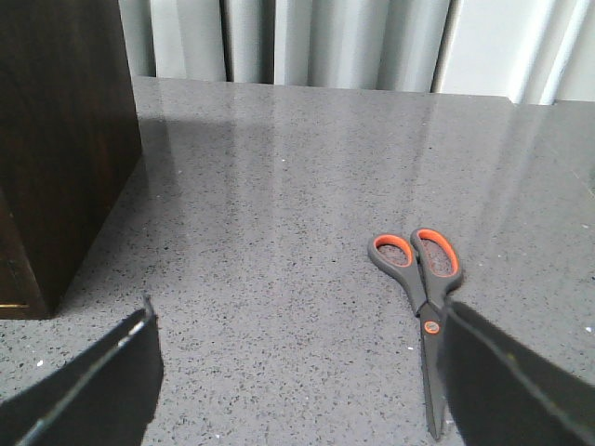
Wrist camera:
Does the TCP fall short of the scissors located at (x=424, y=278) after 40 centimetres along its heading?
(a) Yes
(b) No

(b) No

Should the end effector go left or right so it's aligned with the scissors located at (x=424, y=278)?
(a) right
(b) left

(a) right

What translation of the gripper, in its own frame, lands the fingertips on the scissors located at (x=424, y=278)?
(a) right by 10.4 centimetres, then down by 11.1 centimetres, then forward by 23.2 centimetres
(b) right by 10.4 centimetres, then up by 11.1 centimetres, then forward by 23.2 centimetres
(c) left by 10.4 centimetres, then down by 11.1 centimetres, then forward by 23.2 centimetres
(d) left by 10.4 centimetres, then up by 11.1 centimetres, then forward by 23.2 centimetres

(a) right by 10.4 centimetres, then down by 11.1 centimetres, then forward by 23.2 centimetres

